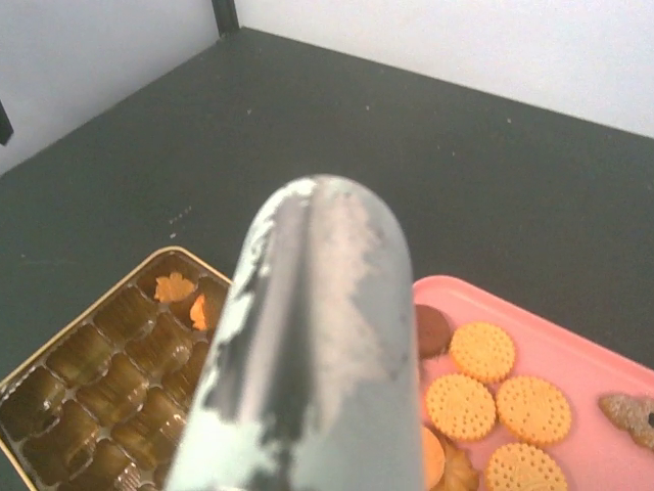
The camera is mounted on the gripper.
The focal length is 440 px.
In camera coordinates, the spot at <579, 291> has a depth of 15 inches.
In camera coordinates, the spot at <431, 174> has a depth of 19 inches.
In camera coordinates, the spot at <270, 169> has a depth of 20 inches.
